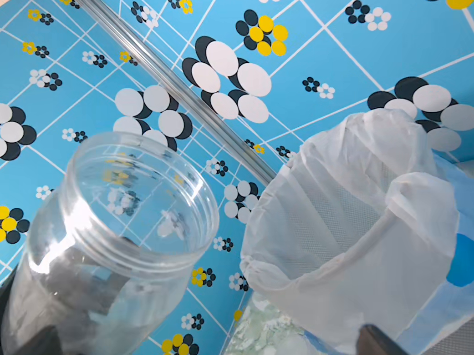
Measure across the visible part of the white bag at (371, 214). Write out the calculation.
Actual span ≈ 18.5 cm
Opposite edges: (289, 315), (428, 146)
Apparent span = √((428 - 289)² + (315 - 146)²) = 219 px
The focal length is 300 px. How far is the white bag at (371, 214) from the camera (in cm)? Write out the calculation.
Depth = focal length × actual span / apparent span = 300 × 18.5 / 219 = 25.3 cm
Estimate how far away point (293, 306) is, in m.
0.282
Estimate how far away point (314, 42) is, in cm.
58.8
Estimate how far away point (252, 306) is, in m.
0.763
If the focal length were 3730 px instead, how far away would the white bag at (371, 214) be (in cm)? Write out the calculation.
Depth = focal length × actual span / apparent span = 3730 × 18.5 / 219 = 315.1 cm
